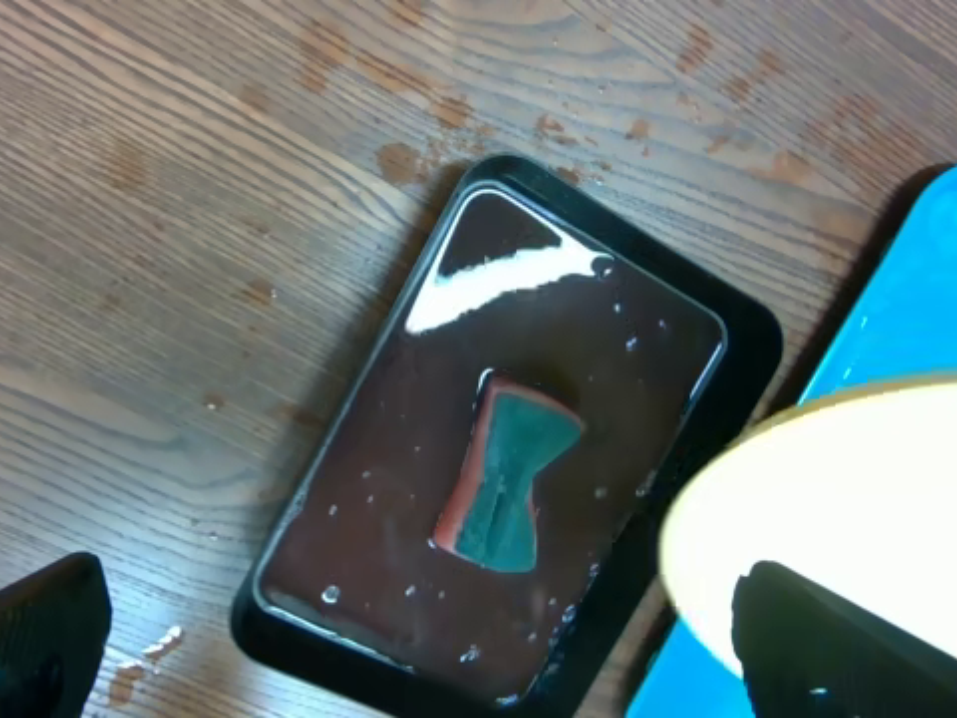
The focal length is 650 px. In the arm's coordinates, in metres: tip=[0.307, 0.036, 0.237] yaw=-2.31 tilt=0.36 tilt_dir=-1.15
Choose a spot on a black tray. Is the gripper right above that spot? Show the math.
Black tray: pixel (312, 657)
Going straight down, the gripper lands at: (349, 367)
Error right in the picture ~ -0.020 m
Error up in the picture ~ -0.151 m
Picture right, in the arm's axes = (cos(yaw), sin(yaw)) = (cos(-2.31), sin(-2.31)) = (-0.674, -0.739)
Picture up, in the arm's axes = (-sin(yaw), cos(yaw)) = (0.739, -0.674)
Move = error right * picture right + error up * picture up = -0.020 * (-0.674, -0.739) + (-0.151) * (0.739, -0.674) = (-0.098, 0.117) m
Target = tip + move = (0.307, 0.036) + (-0.098, 0.117) = (0.209, 0.153) m
Length of the move = sqrt((-0.098)**2 + 0.117**2) = 0.153 m
Lined up (within 0.02 m)? 0.153 >= 0.02, so no
